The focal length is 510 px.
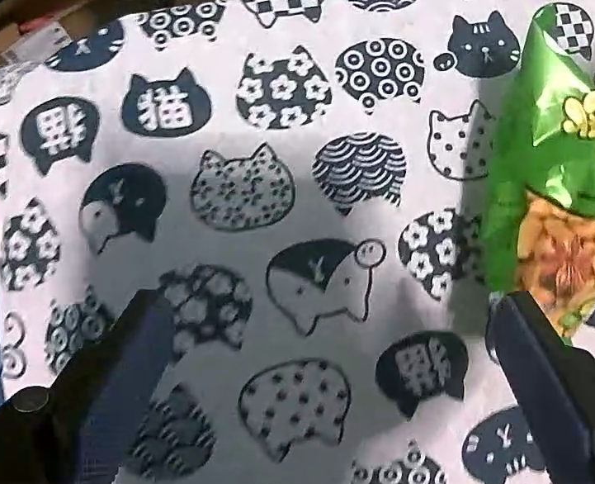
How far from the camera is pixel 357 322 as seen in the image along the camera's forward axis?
19.5cm

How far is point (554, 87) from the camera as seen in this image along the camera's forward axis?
166 mm

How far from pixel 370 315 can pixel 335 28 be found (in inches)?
4.98

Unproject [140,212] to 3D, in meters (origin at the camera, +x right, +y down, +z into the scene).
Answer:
(-0.061, -0.010, 0.191)

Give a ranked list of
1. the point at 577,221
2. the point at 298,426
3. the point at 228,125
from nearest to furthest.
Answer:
the point at 577,221 < the point at 298,426 < the point at 228,125

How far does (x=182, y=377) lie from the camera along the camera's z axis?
0.177 metres

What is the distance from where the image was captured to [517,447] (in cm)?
18.7

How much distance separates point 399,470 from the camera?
0.181m

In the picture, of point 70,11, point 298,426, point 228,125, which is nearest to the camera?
point 298,426

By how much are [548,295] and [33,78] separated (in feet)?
0.735

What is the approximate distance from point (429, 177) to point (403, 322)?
63 millimetres

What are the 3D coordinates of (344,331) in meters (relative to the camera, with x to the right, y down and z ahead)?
(0.018, 0.035, 0.193)

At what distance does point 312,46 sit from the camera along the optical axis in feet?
0.697

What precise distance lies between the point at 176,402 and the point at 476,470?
0.394ft

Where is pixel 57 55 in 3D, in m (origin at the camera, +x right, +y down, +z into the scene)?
(-0.111, -0.080, 0.200)

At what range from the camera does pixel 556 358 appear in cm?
8.3

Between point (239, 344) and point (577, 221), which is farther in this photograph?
point (239, 344)

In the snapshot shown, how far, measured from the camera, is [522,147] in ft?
0.572

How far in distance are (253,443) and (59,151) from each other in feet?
0.462

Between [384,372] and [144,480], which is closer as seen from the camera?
[144,480]

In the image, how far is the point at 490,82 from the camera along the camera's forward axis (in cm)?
21.9

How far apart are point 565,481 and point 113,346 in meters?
0.085

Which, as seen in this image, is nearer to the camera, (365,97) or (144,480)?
(144,480)
